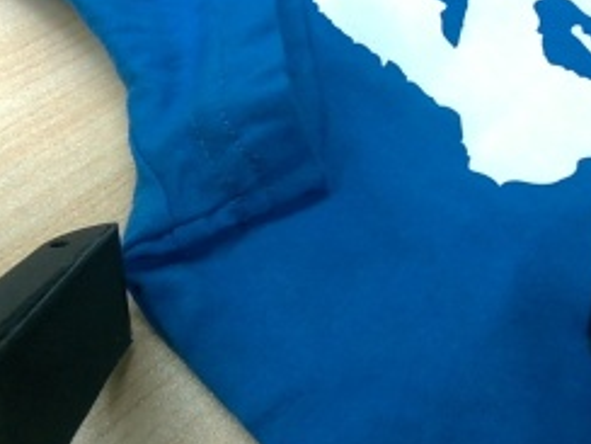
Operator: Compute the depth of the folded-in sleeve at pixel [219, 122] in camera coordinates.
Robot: ~9.5 cm.
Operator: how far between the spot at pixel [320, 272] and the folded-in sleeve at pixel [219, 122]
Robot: ~3.3 cm.
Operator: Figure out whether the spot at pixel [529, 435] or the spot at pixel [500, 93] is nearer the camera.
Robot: The spot at pixel [529, 435].
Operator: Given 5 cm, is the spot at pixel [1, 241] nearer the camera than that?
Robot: No.
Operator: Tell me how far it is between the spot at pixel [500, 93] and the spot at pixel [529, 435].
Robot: ~6.8 cm.
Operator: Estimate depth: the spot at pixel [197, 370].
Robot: ~9.3 cm.
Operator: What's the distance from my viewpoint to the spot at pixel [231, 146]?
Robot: ~9.6 cm.
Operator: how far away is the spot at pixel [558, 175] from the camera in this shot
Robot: ~10.0 cm.
